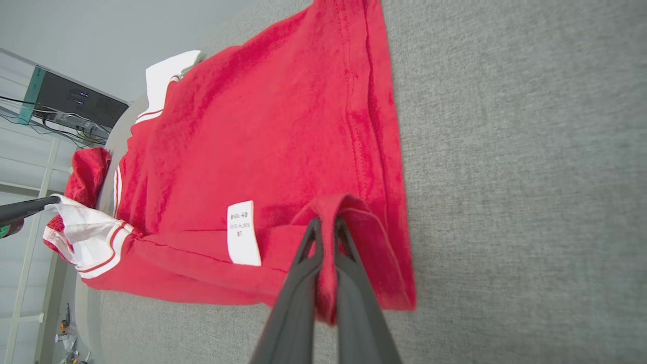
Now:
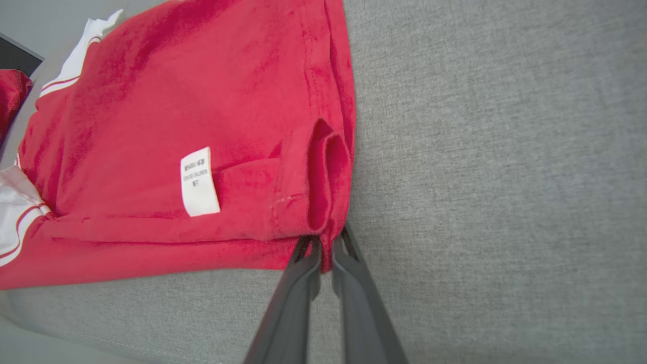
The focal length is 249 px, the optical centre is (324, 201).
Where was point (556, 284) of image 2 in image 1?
out of view
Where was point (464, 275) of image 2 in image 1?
out of view
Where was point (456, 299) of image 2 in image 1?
out of view
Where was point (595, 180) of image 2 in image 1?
out of view
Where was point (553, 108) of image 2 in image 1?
out of view
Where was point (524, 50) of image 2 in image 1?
out of view
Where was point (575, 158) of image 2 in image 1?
out of view
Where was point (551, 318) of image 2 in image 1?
out of view
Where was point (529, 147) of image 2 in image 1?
out of view
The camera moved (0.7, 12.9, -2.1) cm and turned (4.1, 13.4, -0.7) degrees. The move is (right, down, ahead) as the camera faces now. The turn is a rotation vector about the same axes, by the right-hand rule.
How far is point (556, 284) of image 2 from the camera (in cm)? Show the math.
Same point in image 1: out of view, so can't triangulate
Estimated depth ≈ 8.7 cm
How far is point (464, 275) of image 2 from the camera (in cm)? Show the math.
Same point in image 1: out of view, so can't triangulate
Estimated depth ≈ 9.7 cm
